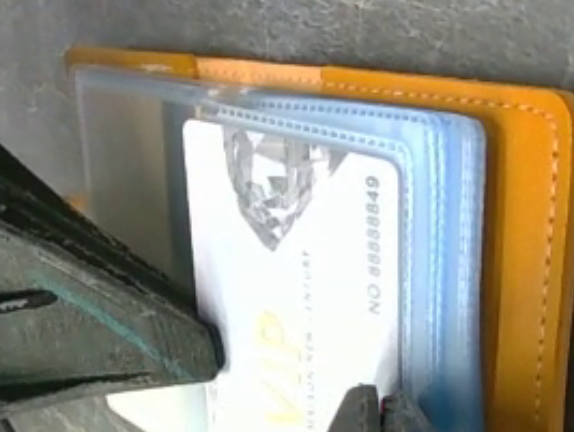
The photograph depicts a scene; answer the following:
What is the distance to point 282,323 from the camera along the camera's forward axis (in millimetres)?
165

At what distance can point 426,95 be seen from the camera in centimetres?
13.6

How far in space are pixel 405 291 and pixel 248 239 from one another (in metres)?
0.041

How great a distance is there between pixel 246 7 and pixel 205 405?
8.8 centimetres

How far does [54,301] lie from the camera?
0.180 meters

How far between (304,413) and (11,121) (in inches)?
6.82

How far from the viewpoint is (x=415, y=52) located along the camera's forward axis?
0.471 feet

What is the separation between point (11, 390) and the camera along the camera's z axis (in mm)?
188

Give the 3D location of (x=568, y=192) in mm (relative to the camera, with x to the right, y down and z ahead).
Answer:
(39, -3, 114)

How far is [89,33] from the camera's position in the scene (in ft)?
0.784

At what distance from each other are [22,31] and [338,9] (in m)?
0.149

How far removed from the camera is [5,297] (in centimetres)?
18.0

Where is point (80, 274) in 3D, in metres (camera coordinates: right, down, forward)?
(-0.041, 0.012, 0.176)

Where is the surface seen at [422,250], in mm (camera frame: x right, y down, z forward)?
(22, 6, 133)

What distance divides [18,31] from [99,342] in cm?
13.3

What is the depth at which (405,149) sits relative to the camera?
13.3cm

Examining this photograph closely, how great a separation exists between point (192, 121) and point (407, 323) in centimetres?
6.5

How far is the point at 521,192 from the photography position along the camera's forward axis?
0.394 ft
